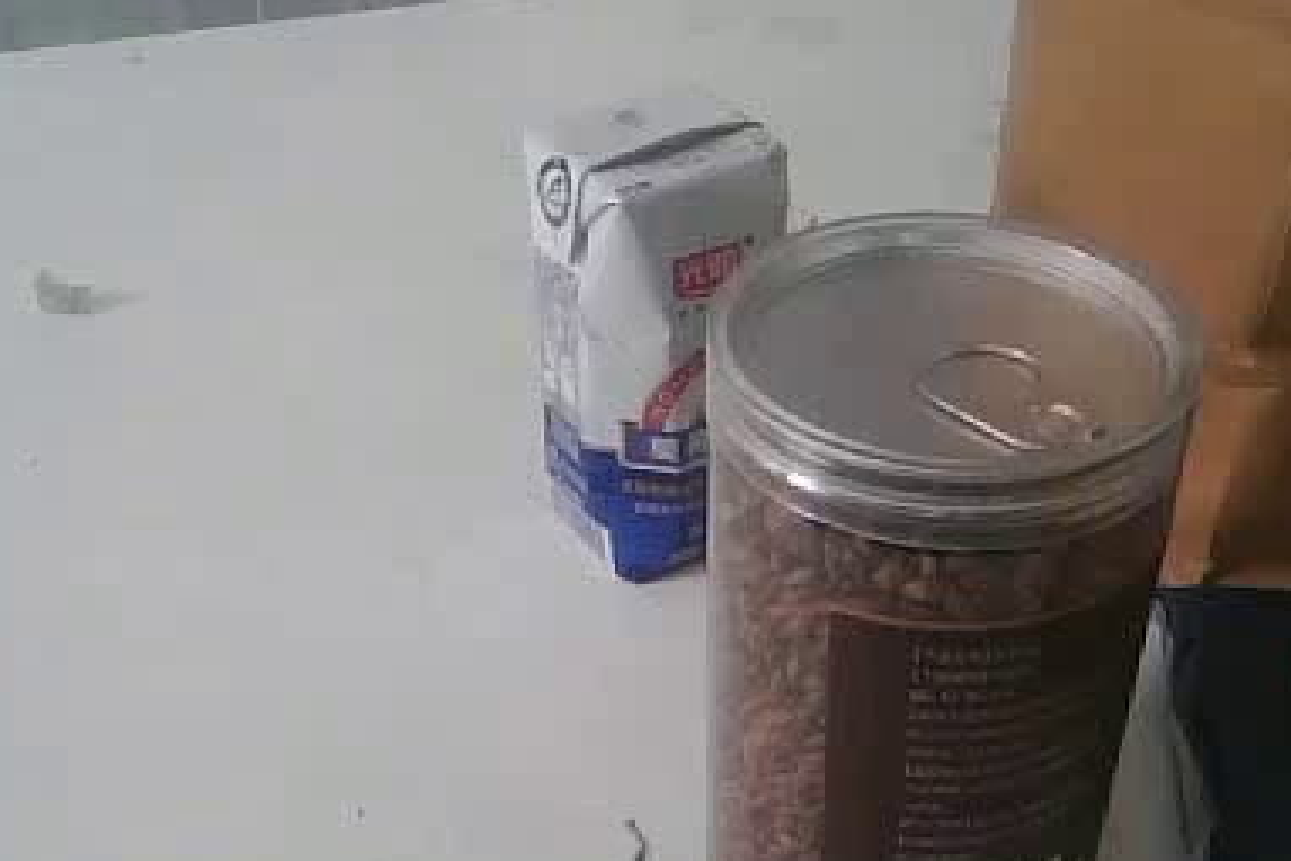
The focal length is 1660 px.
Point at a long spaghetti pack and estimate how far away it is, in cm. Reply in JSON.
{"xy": [1289, 791], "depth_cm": 31.0}
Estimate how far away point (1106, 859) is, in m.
0.328
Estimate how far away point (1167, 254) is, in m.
0.348
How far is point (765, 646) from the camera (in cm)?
25.9
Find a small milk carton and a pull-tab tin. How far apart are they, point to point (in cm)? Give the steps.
Small milk carton: pixel (647, 319), depth ≈ 35.2 cm
Pull-tab tin: pixel (951, 622), depth ≈ 24.0 cm
Gap across the image ≈ 7.5 cm
Depth gap = 35.2 − 24.0 = 11.2 cm
Straight-line distance = √(gap across the image² + depth gap²) = √(7.5² + 11.2²) = 13.5 cm
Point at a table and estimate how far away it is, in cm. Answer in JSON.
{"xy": [92, 778], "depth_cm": 35.0}
